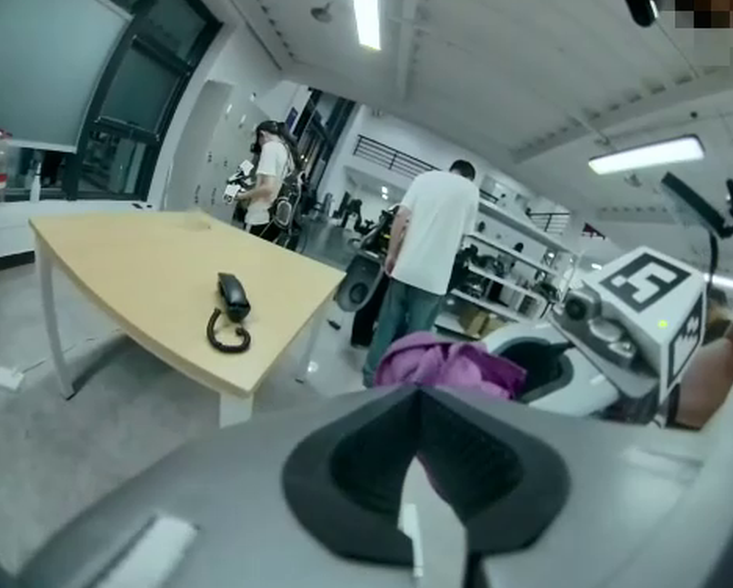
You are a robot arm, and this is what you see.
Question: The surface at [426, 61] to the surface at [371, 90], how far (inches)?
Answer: 45 inches

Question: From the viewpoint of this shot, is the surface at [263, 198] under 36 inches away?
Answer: no

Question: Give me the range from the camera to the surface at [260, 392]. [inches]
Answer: 50 inches

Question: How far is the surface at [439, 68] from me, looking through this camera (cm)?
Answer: 170 centimeters

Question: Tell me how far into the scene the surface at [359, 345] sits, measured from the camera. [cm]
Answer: 207 centimeters

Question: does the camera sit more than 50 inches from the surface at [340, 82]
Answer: yes

